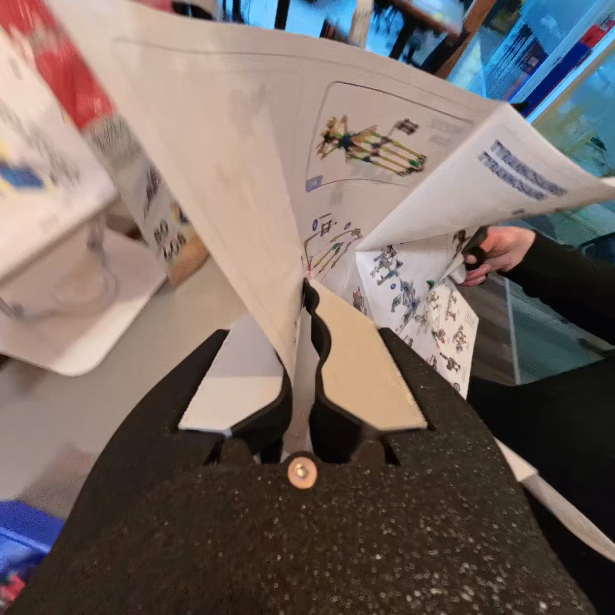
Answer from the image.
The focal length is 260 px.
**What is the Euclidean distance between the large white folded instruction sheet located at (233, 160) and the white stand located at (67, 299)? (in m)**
about 0.439 meters

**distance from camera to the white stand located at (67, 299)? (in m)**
about 0.371 meters

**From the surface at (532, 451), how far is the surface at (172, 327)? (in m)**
about 0.513 meters

